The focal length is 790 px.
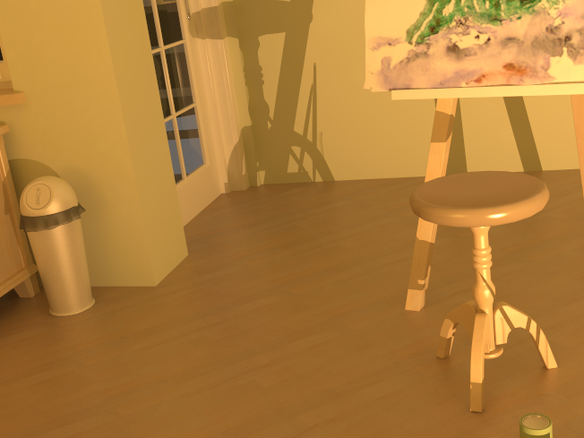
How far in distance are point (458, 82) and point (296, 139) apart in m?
1.95

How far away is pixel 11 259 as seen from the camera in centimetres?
317

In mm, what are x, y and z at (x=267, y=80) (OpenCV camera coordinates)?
(-133, -747, 4261)

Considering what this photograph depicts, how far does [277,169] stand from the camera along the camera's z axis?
442 cm

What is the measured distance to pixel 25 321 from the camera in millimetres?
3041

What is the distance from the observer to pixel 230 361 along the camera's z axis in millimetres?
2526

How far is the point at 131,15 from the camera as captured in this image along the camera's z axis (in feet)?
10.1

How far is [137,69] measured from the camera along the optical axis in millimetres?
3117

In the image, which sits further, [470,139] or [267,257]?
[470,139]

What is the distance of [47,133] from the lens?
3113 millimetres

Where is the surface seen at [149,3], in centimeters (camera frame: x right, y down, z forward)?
(-67, -101, 367)

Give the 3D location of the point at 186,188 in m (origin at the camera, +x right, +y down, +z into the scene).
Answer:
(-0.53, -0.15, 3.97)

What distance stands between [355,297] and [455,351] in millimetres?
536

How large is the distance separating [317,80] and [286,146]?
0.41 metres

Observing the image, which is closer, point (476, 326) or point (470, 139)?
point (476, 326)

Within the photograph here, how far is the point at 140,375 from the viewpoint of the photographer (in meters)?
2.51

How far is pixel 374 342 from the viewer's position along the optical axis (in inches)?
99.6

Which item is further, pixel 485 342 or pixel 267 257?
pixel 267 257

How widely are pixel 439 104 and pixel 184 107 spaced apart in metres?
1.80

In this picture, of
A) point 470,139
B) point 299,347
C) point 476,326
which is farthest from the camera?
point 470,139

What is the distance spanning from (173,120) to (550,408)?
2.40 metres

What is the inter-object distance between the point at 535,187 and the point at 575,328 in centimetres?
63

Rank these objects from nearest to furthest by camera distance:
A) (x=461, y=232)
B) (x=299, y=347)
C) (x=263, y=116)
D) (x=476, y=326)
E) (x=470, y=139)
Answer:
(x=476, y=326) → (x=299, y=347) → (x=461, y=232) → (x=470, y=139) → (x=263, y=116)
